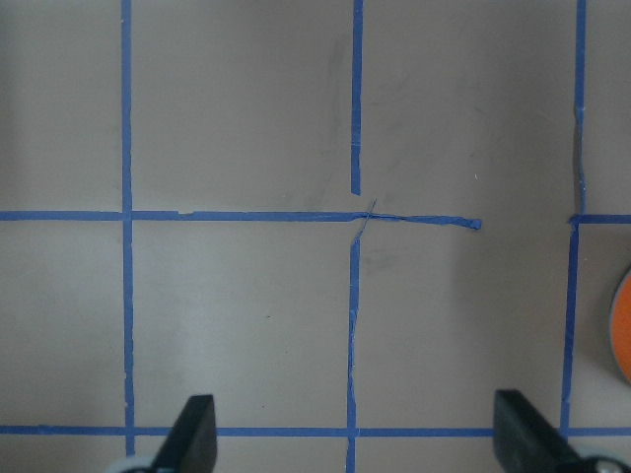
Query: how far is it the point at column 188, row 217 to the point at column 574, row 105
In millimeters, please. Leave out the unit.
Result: 427
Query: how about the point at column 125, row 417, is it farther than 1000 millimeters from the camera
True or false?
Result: false
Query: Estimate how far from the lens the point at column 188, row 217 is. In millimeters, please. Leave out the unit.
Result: 489
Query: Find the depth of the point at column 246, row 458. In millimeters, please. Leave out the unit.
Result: 505
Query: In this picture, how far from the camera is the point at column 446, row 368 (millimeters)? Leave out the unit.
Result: 501
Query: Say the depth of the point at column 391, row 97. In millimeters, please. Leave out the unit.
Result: 483
